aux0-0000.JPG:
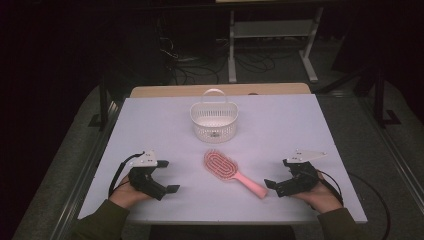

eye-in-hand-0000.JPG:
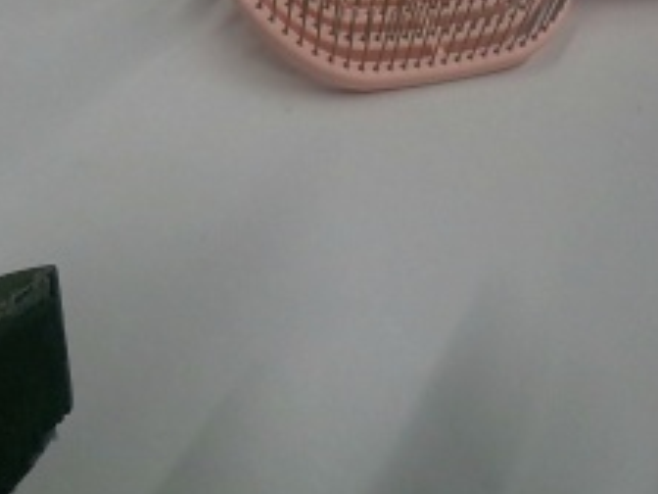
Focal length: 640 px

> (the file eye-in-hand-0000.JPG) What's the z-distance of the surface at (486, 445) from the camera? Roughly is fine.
Close to 6 inches.
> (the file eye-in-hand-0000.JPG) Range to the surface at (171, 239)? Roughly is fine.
Looks like 6 inches.
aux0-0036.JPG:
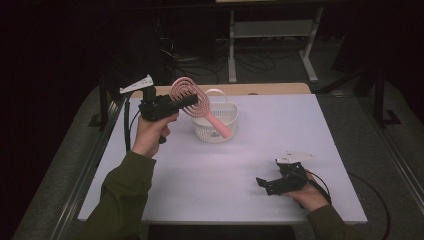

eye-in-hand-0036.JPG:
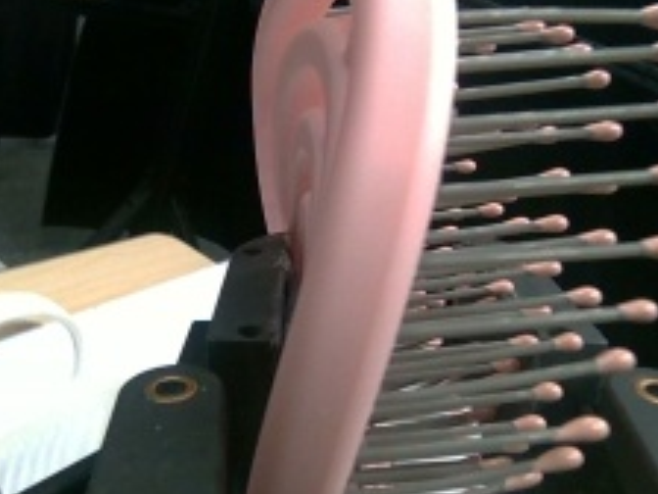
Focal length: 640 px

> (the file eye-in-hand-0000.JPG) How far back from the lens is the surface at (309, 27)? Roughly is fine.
About 7 inches.
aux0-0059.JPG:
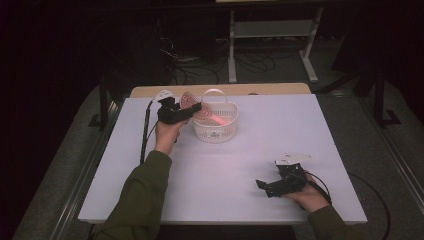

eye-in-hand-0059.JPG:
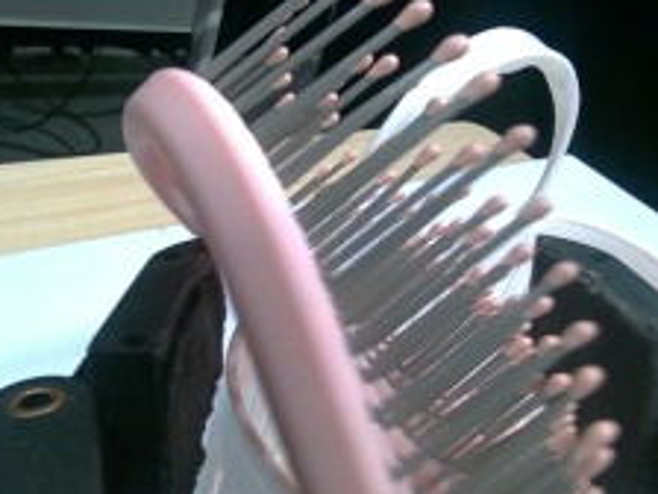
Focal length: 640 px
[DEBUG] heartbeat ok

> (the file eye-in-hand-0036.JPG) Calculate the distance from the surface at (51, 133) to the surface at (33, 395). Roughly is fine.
Just about 90 inches.
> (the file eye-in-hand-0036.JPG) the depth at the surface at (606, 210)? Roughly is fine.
Maybe 49 inches.
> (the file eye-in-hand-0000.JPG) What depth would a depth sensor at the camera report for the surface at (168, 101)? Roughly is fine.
It's 7 inches away.
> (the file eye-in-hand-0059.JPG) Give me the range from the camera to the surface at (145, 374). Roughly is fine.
Approximately 3 inches.
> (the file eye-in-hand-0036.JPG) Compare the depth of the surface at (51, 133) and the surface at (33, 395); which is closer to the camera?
Going with the surface at (33, 395).
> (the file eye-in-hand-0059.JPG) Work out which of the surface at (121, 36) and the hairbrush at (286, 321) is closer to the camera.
It looks like the hairbrush at (286, 321) is nearer.
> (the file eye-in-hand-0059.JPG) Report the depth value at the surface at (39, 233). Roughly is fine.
Its depth is about 12 inches.
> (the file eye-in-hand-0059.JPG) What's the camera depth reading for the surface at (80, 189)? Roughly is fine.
I'd say 14 inches.
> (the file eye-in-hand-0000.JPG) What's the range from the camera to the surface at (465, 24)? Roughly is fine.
Somewhere near 8 inches.
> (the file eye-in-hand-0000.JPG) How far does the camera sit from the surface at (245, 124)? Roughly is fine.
Somewhere near 7 inches.
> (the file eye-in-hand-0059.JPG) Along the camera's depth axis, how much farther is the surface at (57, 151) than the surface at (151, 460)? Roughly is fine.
Around 57 inches, I think.
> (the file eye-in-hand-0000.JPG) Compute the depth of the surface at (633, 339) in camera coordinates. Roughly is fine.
I'd say 6 inches.
